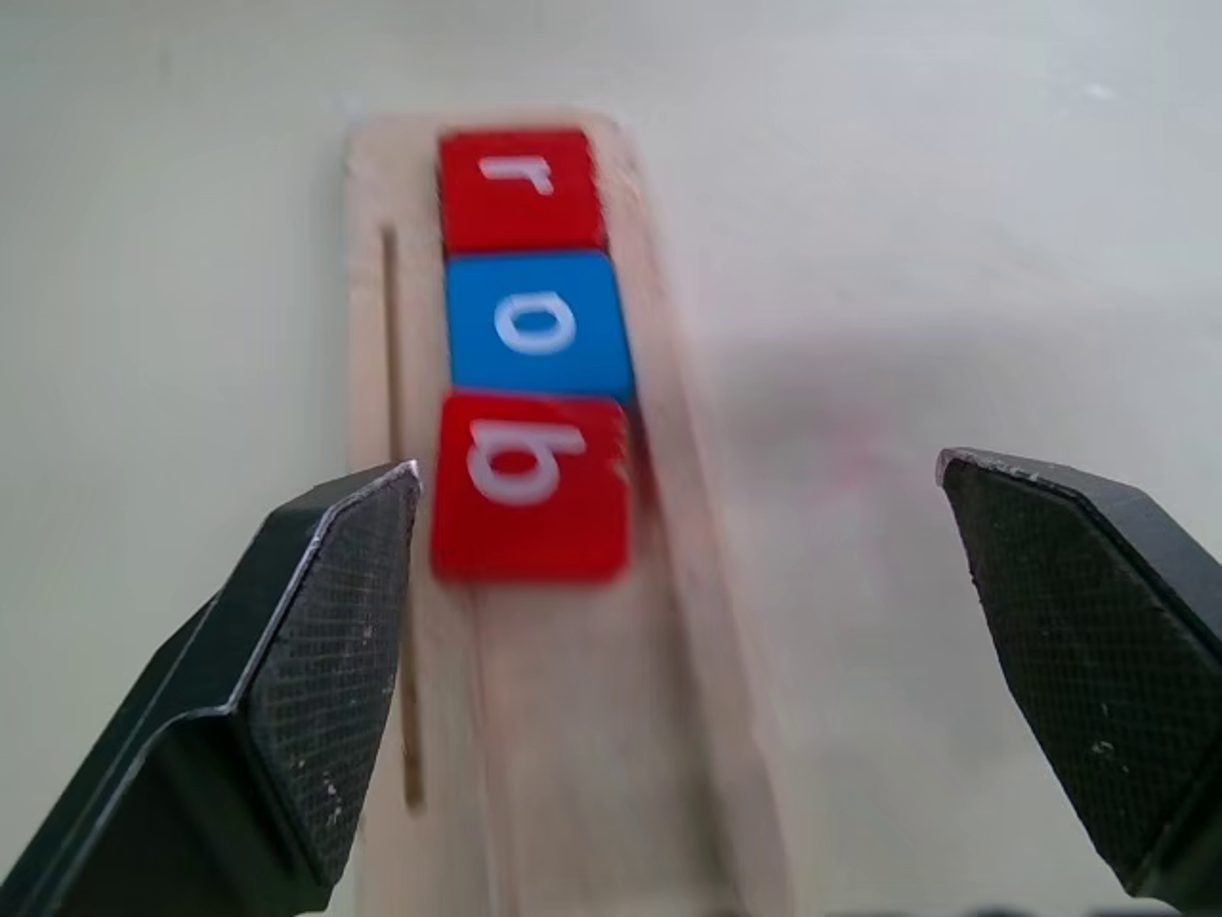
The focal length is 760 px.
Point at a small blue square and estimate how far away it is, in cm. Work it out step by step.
Position in the image: (537, 319)
Edges: (449, 327), (623, 327)
Apparent span = 623 - 449 = 174 px
Real span: about 3.2 cm
Distance = focal length * real span / apparent span = 760 * 3.2 / 174 = 14.0 cm
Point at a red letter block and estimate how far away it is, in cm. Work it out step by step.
Position in the image: (531, 478)
Edges: (436, 487), (627, 487)
Apparent span = 627 - 436 = 191 px
Real span: about 3.0 cm
Distance = focal length * real span / apparent span = 760 * 3.0 / 191 = 11.9 cm
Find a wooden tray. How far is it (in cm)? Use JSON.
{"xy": [579, 755], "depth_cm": 11.0}
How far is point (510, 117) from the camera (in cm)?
17.1
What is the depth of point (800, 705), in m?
0.11
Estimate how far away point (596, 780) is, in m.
0.11
